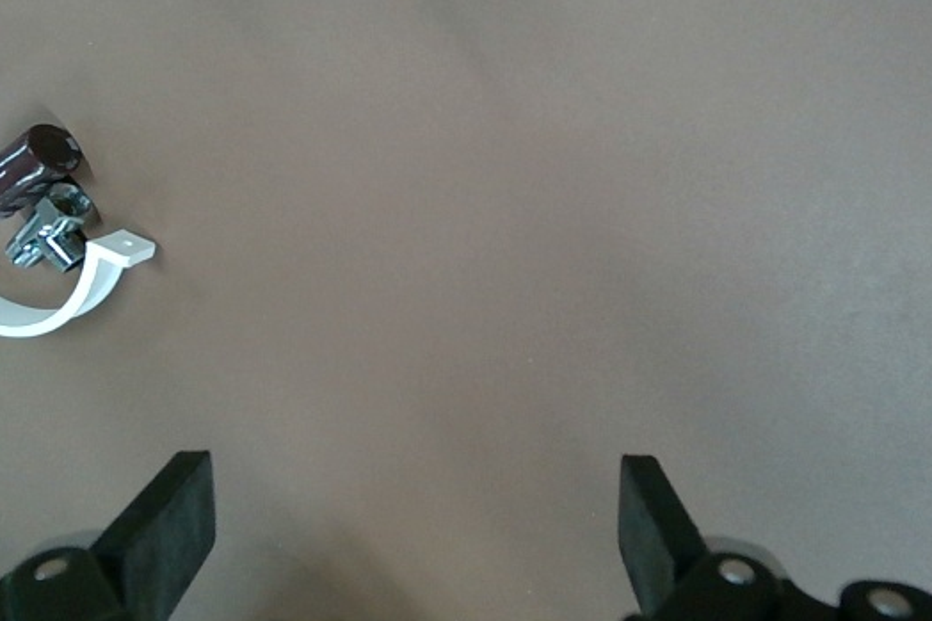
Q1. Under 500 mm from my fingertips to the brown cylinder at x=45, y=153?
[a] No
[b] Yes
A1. b

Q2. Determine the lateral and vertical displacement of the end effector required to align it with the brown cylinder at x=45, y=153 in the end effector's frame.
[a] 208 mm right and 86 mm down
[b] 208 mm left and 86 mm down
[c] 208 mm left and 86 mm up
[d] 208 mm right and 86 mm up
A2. c

